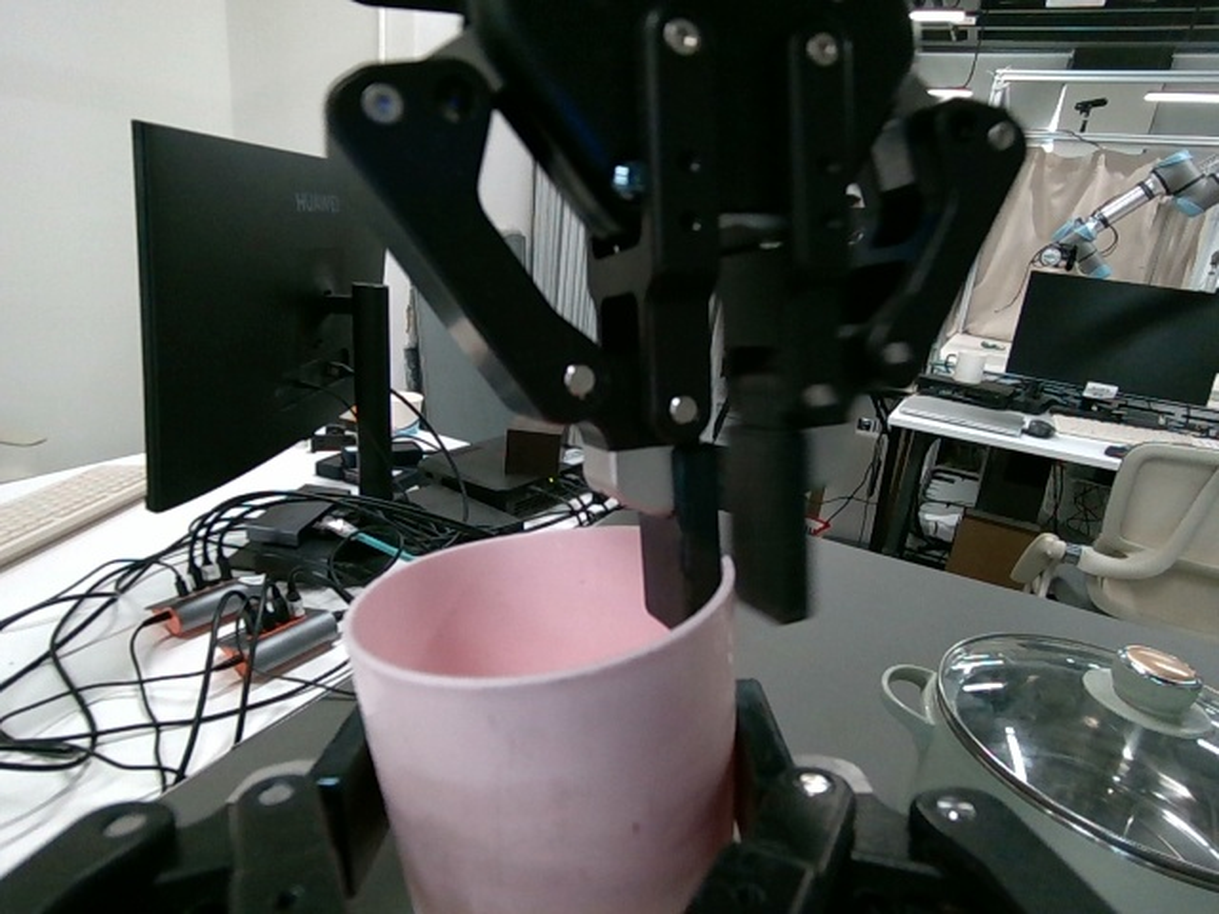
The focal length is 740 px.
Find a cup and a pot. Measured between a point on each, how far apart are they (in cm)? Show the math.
Cup: at (547, 728), depth ≈ 9.6 cm
Pot: at (1094, 741), depth ≈ 44.6 cm
Offset across the image ≈ 32.9 cm
Depth offset = 44.6 - 9.6 = 35.0 cm
Distance = √(offset across the image² + depth offset²) = √(32.9² + 35.0²) = 48.0 cm
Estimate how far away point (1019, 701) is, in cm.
48.8
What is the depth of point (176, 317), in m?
0.614
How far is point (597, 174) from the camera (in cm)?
12.1
